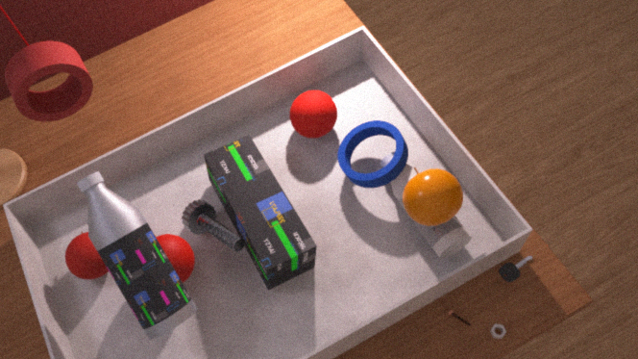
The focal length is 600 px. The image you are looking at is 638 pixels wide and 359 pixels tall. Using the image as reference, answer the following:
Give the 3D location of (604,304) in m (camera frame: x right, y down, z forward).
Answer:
(0.645, 0.283, 1.418)

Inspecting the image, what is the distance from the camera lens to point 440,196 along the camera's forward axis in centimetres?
74.7

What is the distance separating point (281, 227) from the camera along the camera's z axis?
2.603 ft

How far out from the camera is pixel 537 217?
1527 millimetres

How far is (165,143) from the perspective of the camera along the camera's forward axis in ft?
2.995

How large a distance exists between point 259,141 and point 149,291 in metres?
0.321

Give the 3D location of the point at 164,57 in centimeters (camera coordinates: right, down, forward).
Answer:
(-27.1, -21.5, 104.1)

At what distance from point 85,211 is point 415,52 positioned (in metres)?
1.173

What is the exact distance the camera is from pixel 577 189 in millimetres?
1556

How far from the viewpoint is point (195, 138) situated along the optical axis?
3.085ft

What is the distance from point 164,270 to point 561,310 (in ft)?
1.660

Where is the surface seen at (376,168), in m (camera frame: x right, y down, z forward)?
(0.084, -0.016, 0.907)

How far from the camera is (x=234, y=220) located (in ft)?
2.744

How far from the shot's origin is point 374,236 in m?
0.857

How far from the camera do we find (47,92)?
2.807 ft

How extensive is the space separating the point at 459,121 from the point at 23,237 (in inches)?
46.52
